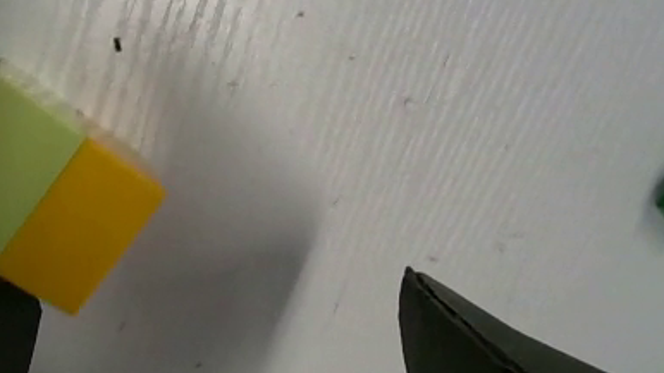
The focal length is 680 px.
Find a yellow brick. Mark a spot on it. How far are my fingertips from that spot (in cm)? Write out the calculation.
Where the fingertips would meet: at (216, 284), depth ≈ 14.9 cm
Yellow brick: at (97, 207), depth ≈ 13.0 cm
Ahead = object depth - fingertip depth = 13.0 - 14.9 = -1.9 cm
Right of the fingertips ≈ -2.2 cm
Down from the fingertips ≈ -1.7 cm
Distance = √(ahead² + right² + down²) = √((-1.9)² + (-2.2)² + (-1.7)²) = 3.4 cm
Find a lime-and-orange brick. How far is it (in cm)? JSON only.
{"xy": [16, 186], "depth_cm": 12.5}
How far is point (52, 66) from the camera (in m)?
0.148
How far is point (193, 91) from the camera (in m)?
0.160
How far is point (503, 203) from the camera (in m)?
0.198
